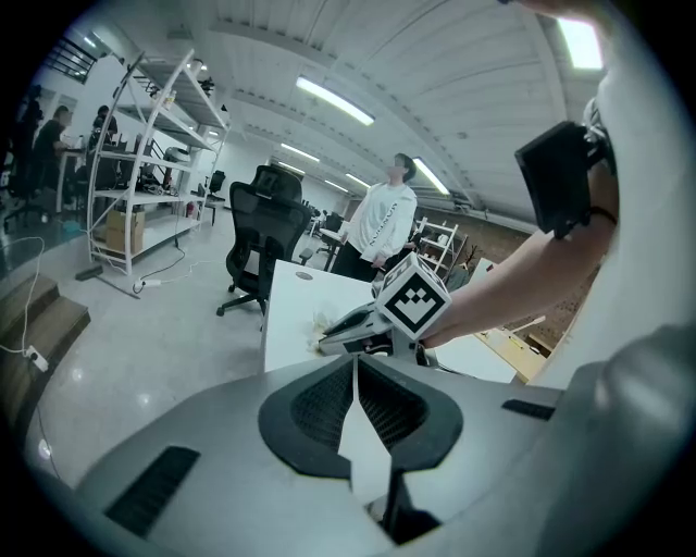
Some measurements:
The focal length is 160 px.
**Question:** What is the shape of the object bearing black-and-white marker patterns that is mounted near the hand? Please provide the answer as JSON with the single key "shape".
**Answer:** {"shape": "cube"}

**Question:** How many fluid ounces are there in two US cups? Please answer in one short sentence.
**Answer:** There are 16 US fluid ounces in two US cups.

**Question:** The spot at column 372, row 174 and the spot near column 323, row 323: distance in m? Leave out the unit.
**Answer:** 5.59

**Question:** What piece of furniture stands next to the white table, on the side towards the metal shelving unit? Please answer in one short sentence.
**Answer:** A black office chair stands next to the white table.

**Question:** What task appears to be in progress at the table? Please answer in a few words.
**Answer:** Handling a small item with a gripper

